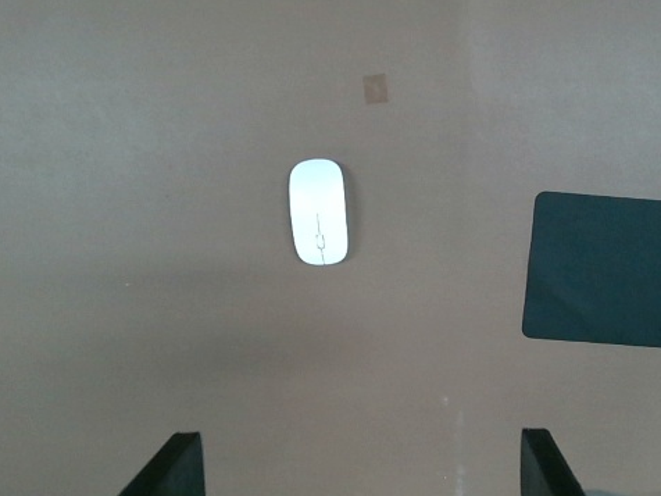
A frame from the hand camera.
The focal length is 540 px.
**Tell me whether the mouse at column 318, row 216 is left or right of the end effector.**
left

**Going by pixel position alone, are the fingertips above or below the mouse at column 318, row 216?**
below

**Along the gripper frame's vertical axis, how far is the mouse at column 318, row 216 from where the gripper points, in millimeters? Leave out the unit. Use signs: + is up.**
48

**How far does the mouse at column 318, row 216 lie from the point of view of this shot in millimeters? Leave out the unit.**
574

